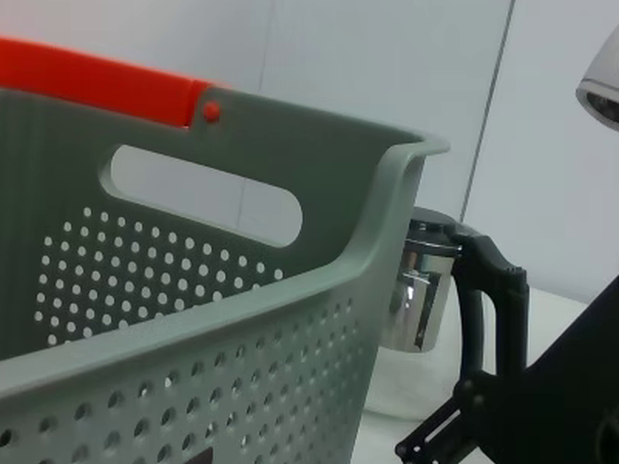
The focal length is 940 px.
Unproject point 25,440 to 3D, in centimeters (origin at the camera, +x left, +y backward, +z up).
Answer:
(5.7, -18.5, -4.2)

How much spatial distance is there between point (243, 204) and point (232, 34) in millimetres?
125

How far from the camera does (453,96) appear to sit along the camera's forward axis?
2.961 ft

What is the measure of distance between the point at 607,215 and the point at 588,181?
1.46 inches

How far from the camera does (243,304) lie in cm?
23.8

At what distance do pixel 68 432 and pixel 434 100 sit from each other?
2.354 feet

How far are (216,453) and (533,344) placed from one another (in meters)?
0.57

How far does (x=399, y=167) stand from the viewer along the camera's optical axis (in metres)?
0.30

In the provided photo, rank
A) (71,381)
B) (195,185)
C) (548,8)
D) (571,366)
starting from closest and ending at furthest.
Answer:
(71,381), (571,366), (195,185), (548,8)

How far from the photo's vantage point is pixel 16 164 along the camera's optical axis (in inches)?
18.17

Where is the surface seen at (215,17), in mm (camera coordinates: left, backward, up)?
(59, -595, 135)

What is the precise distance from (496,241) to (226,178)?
0.42 m

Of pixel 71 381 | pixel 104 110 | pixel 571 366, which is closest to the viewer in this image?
pixel 71 381

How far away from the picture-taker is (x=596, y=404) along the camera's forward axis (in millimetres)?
364

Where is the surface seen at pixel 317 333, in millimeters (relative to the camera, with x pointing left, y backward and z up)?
(-2, -293, -32)

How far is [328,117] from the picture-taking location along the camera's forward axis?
1.285ft

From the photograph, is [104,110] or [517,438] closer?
[517,438]

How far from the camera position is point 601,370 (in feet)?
1.21

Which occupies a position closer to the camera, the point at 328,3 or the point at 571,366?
the point at 571,366

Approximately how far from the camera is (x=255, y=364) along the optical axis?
25.9cm

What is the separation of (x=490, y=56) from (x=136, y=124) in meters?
0.58

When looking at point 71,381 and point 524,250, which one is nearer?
point 71,381

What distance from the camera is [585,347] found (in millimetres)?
375
